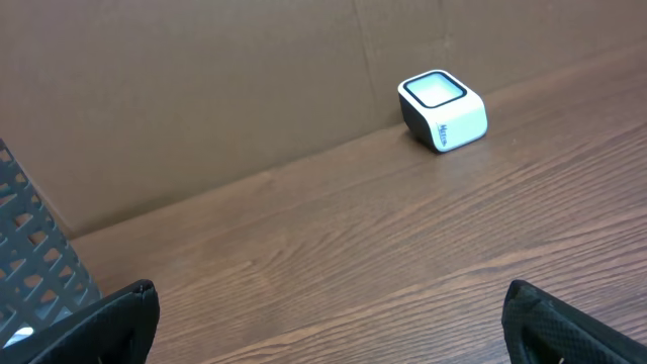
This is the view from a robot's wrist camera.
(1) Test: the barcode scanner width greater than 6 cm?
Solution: yes
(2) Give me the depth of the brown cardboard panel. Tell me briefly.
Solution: It's 57.5 cm away.
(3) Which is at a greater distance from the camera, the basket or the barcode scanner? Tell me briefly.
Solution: That's the barcode scanner.
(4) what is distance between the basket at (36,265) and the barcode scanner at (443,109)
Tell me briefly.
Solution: Close to 49.3 cm.
